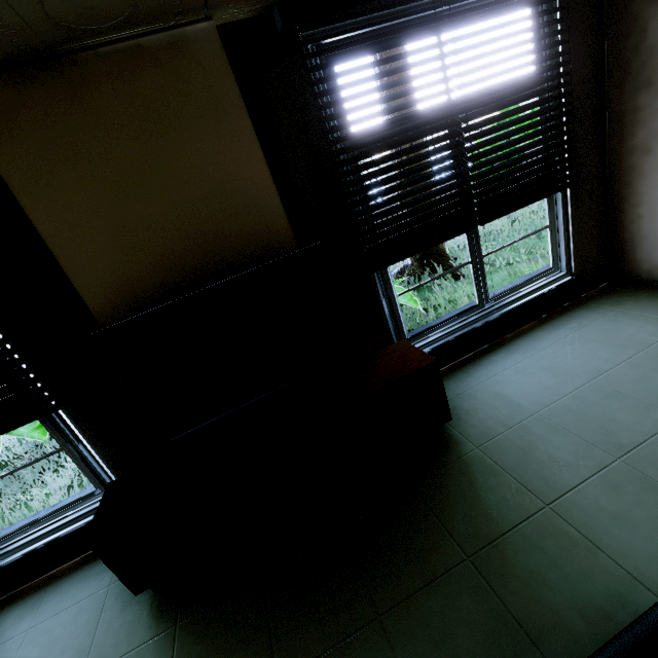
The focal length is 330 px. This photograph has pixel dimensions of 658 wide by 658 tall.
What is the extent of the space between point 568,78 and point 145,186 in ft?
10.8

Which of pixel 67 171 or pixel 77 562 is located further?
pixel 77 562

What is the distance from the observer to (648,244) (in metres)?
3.00

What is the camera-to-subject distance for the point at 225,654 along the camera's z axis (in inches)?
62.2

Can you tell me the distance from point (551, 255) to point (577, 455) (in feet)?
6.65

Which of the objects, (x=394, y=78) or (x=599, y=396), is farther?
(x=394, y=78)

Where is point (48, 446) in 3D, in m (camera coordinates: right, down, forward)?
(-4.39, 1.84, 5.16)

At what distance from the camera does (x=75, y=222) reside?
1.82 m

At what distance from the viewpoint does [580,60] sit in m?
2.63

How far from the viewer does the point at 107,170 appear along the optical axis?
5.91 ft

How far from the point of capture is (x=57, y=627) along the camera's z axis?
200cm

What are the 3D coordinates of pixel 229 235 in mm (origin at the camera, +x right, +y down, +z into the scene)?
(-628, -589, 2084)

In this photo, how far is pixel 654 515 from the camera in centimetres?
151

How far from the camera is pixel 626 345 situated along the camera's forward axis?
2525mm

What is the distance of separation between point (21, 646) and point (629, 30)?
5.94m

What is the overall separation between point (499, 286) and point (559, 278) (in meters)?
2.08

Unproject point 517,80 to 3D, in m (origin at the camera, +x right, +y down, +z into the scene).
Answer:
(1.40, -1.85, 2.45)

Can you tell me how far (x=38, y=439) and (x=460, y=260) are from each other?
7.43 m

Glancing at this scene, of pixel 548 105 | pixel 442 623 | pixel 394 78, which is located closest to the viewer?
pixel 442 623

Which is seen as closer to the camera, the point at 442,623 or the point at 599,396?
the point at 442,623

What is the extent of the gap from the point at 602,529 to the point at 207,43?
10.4 feet

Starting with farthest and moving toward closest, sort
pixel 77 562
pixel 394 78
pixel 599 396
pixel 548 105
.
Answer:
1. pixel 394 78
2. pixel 548 105
3. pixel 77 562
4. pixel 599 396

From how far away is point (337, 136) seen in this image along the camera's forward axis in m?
2.21
